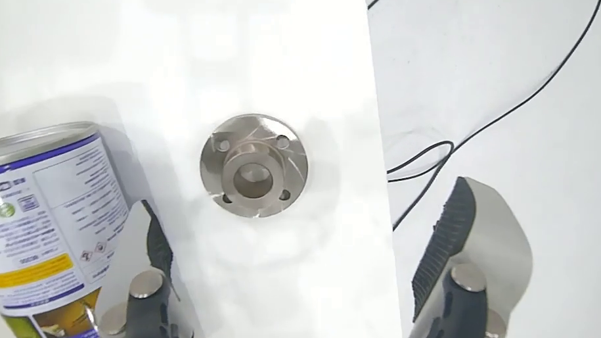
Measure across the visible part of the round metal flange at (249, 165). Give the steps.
True size ~ 5.4 cm
Edge pixels: (200, 172), (306, 159)
Size in pixels = sqrt((306 - 200)**2 + (172 - 159)**2) = 107 px
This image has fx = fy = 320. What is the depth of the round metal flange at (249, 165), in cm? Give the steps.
Depth = focal length * true size / size in pixels = 320 * 5.4 / 107 = 16.1 cm
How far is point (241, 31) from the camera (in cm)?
14.5
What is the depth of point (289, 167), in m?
0.16
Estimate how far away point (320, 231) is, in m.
0.19
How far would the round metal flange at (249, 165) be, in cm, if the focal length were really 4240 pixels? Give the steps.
Depth = focal length * true size / size in pixels = 4240 * 5.4 / 107 = 214.0 cm
